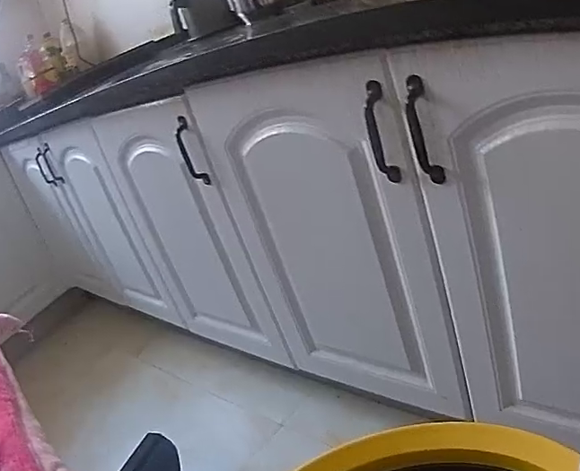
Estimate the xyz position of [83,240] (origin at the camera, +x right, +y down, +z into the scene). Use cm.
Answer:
(-63.9, 0.4, 161.4)

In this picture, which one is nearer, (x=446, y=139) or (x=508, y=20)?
(x=508, y=20)

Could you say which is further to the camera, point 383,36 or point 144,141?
point 144,141

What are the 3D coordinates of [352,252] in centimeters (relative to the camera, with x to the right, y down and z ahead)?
(8.9, 2.4, 78.8)

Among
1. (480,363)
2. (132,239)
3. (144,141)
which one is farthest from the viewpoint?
(132,239)

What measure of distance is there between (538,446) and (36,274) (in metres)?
1.929

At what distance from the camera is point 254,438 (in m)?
1.117

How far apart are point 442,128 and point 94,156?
2.962ft

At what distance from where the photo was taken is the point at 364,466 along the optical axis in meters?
0.336

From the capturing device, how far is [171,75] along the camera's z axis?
0.814 m

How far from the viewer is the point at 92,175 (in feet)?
4.262

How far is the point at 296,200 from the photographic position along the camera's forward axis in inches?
31.95

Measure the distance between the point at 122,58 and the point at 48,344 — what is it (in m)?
1.029

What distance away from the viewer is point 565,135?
473 millimetres

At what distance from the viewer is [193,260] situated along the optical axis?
1.157m

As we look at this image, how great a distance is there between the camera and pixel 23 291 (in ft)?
6.064

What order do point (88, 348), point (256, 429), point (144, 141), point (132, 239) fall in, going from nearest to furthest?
point (144, 141) < point (256, 429) < point (132, 239) < point (88, 348)

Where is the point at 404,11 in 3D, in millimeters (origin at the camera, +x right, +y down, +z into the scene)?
(104, -223, 502)

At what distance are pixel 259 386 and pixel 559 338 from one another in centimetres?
79.8

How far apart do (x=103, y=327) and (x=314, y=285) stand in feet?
3.760

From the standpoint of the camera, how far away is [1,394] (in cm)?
49.0

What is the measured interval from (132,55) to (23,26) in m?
1.094

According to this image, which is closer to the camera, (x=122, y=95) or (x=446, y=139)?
(x=446, y=139)
